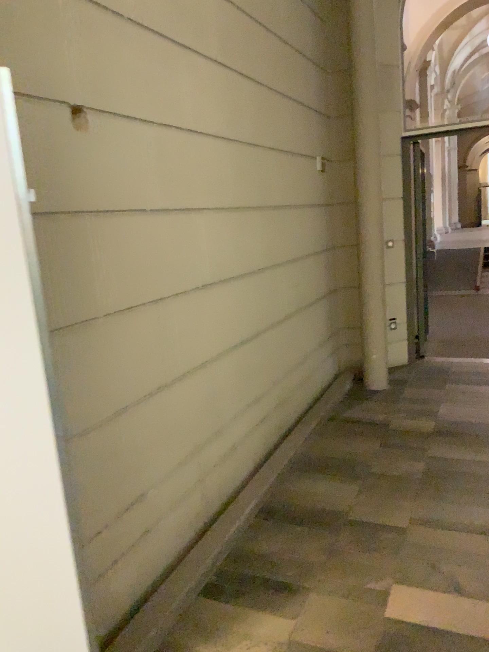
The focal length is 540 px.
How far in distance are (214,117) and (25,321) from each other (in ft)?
6.54

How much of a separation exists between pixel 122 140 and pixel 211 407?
1.46 meters

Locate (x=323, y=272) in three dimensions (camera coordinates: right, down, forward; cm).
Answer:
(71, -41, 482)

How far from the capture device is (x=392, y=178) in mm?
4395

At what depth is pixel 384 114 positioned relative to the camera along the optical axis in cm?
433

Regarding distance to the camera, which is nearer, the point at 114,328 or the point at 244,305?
the point at 114,328

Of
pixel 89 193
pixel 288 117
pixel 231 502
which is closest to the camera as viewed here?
pixel 89 193

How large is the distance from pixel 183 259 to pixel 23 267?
54.5 inches

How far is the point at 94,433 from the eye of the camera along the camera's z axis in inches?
81.4

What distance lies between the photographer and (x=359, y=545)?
2535 mm

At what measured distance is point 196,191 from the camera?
9.10ft

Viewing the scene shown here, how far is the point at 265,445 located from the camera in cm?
361

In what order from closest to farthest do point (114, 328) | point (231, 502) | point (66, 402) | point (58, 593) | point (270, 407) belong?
point (58, 593) → point (66, 402) → point (114, 328) → point (231, 502) → point (270, 407)

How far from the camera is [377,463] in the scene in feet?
10.9

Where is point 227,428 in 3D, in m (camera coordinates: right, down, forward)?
(-0.10, 0.63, 3.11)

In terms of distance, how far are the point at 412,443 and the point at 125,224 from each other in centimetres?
240

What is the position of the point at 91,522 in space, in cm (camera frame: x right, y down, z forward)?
(-58, 78, 208)

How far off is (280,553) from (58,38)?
7.59 feet

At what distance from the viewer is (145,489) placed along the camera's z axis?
7.79 ft

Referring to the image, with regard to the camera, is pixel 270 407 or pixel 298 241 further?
pixel 298 241

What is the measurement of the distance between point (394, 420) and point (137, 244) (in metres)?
2.50

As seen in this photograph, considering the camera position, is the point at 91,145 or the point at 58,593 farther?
the point at 91,145

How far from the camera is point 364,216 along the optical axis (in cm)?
445
